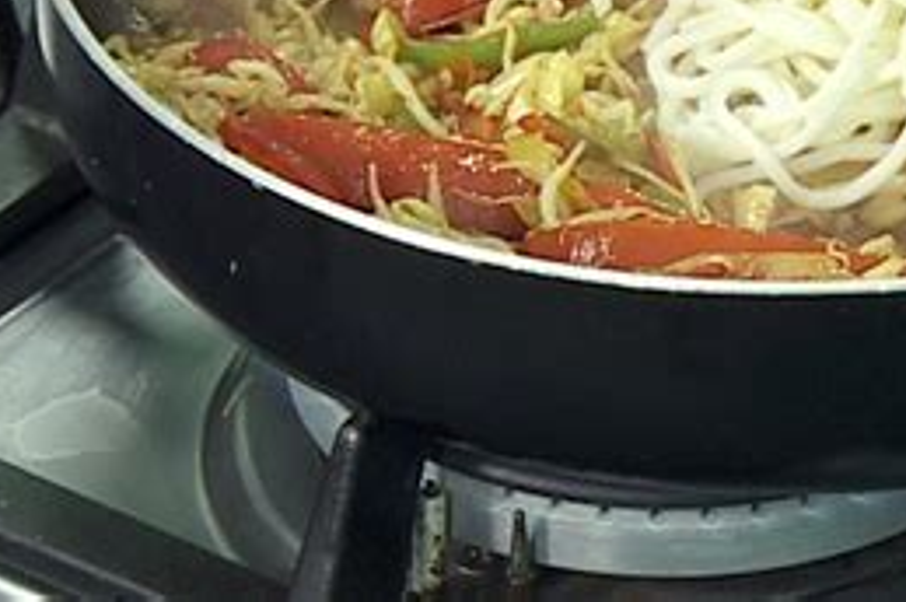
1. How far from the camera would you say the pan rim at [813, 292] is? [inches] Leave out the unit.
30.7
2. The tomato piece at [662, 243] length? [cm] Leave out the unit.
6.0
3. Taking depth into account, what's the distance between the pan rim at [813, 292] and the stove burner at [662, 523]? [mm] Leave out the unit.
94
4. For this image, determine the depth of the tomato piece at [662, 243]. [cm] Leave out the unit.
85.2
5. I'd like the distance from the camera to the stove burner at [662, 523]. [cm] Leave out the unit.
85.7
